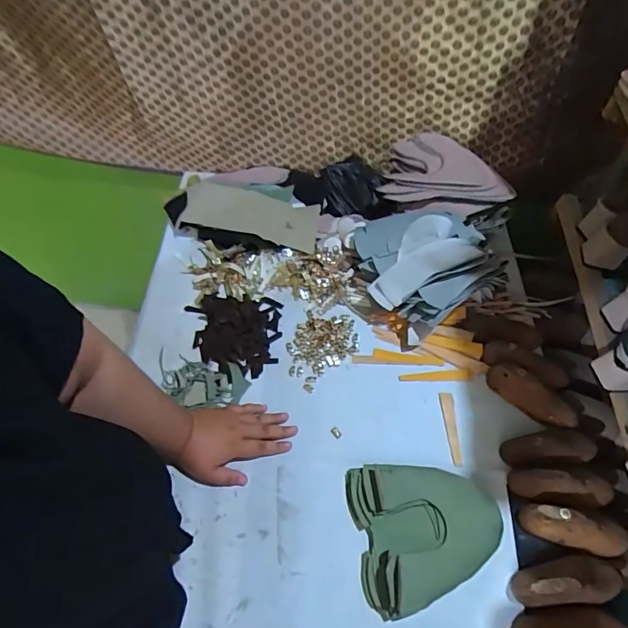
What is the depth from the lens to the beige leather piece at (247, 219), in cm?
88.3
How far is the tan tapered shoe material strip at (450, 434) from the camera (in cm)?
66.9
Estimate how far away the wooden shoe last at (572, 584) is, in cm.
53.6
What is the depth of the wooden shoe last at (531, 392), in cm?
67.3
